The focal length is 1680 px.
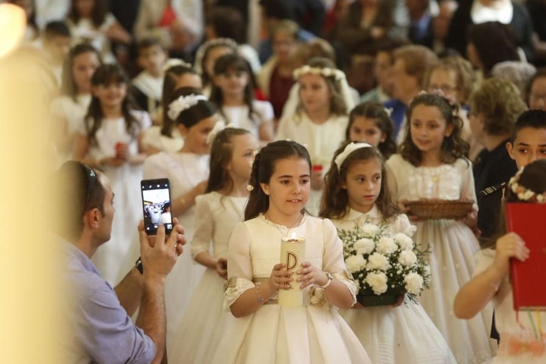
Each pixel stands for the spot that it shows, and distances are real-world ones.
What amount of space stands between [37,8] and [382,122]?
1092 centimetres

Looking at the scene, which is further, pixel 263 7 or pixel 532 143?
pixel 263 7

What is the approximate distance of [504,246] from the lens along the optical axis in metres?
6.04

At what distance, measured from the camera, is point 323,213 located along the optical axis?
992cm

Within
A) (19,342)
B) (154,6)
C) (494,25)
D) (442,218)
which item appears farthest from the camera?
(154,6)

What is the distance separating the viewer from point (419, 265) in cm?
898

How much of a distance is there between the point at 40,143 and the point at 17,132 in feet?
0.28

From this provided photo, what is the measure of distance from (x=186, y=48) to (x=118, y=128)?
20.2 ft

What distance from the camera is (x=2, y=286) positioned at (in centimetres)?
368

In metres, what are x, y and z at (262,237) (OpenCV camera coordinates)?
(-0.05, 0.27, 8.20)

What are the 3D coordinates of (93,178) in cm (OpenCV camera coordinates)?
(-78, -2, 727)

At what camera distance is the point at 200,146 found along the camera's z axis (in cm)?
1195

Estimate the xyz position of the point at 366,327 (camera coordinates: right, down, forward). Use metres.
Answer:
(0.51, 0.80, 9.20)

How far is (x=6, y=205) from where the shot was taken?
3.53 metres

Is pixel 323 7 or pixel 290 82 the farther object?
pixel 323 7

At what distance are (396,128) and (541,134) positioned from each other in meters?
5.70

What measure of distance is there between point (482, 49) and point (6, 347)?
11.6 meters

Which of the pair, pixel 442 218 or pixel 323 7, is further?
pixel 323 7

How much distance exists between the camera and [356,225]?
9.32 meters

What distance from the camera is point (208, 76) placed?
1692cm

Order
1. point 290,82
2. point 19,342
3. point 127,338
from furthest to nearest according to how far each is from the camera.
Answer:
point 290,82 > point 127,338 > point 19,342

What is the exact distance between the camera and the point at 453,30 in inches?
727

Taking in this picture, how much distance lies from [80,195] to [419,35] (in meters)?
13.0
